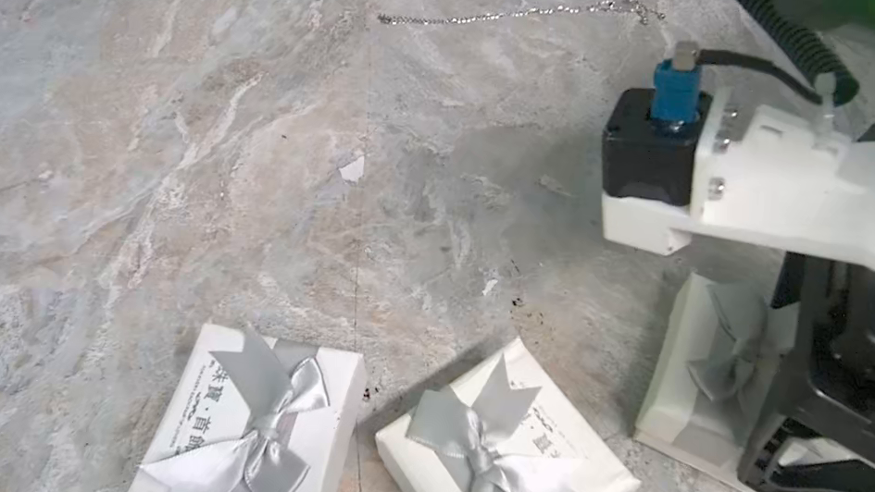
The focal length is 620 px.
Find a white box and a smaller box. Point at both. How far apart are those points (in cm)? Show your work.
White box: at (210, 411), depth ≈ 25.4 cm
Smaller box: at (506, 472), depth ≈ 23.4 cm
Gap in the image plane ≈ 11.9 cm
Depth gap = 25.4 − 23.4 = 2.0 cm
Distance = √(gap in the image plane² + depth gap²) = √(11.9² + 2.0²) = 12.1 cm
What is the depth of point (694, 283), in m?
0.30
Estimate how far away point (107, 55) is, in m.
0.45
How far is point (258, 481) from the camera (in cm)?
23.6
